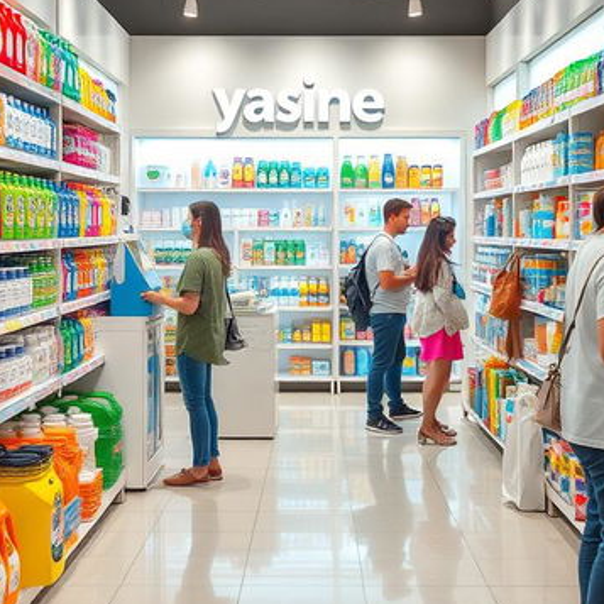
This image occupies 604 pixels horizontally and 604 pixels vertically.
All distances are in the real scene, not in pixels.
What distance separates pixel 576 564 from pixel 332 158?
5.92 metres

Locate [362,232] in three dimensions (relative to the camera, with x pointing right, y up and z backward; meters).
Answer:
(0.66, 0.76, -10.40)

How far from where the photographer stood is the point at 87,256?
224 inches

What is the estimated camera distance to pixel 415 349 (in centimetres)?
1032

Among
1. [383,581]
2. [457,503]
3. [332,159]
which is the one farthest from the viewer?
[332,159]

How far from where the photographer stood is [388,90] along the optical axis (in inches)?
398

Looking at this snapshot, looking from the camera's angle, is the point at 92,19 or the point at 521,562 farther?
the point at 92,19

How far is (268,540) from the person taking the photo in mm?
5182

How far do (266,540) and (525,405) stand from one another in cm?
169

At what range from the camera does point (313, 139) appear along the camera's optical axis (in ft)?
33.7

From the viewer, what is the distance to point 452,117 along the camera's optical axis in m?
10.1

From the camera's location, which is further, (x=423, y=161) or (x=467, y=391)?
(x=423, y=161)

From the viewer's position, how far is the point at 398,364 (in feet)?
27.0

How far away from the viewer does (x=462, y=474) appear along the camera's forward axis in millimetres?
6592

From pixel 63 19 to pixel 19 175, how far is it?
2.68 m

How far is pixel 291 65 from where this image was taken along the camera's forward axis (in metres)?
10.1

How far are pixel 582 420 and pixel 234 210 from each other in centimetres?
738

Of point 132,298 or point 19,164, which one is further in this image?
point 132,298

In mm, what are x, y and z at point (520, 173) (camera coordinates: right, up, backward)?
(1599, 943, -6950)

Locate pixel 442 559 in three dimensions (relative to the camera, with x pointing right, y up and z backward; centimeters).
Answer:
(70, -127, -492)

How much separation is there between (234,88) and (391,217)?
124 inches

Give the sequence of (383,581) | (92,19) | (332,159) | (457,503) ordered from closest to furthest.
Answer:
1. (383,581)
2. (457,503)
3. (92,19)
4. (332,159)

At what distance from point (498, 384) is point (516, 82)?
291cm
